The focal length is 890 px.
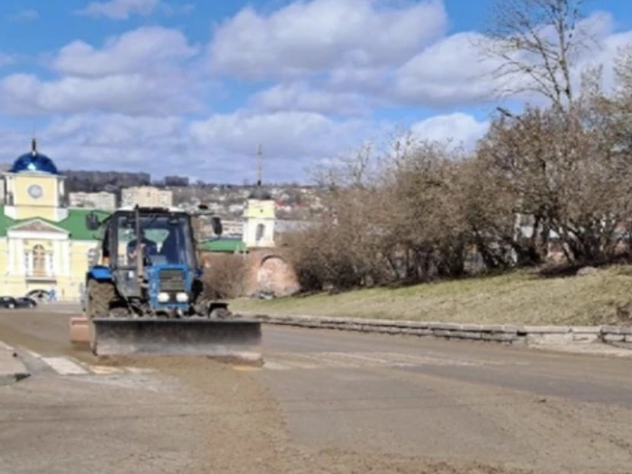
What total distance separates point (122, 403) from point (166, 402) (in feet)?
1.77

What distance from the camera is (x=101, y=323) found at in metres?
15.8

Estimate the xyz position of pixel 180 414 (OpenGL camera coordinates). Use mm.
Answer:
(-1576, -2064, -10262)

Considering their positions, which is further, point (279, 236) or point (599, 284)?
point (279, 236)

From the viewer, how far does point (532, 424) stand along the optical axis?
1003 cm

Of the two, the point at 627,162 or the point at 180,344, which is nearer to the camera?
the point at 180,344

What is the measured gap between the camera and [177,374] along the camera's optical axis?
1407cm

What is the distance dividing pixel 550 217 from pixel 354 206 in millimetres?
17380

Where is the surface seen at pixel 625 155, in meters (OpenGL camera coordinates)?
(9.89, 2.60, -28.54)

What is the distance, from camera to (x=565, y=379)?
14412mm

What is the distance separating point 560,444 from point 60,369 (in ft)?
28.8

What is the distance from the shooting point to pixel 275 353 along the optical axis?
20.2m

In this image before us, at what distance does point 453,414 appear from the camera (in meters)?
10.7

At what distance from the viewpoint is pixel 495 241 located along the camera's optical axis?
3943 cm

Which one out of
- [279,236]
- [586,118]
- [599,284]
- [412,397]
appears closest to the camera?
[412,397]

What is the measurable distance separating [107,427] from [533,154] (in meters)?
25.6

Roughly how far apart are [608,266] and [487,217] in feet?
22.8

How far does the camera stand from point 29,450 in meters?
8.14

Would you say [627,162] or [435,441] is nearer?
[435,441]

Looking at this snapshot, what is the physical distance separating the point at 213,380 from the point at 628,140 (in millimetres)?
18833

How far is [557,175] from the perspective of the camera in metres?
31.7

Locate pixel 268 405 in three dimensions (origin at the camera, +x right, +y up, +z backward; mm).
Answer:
(-599, -2106, -11077)

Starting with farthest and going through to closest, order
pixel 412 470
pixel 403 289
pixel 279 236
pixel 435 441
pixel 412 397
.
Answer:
1. pixel 279 236
2. pixel 403 289
3. pixel 412 397
4. pixel 435 441
5. pixel 412 470
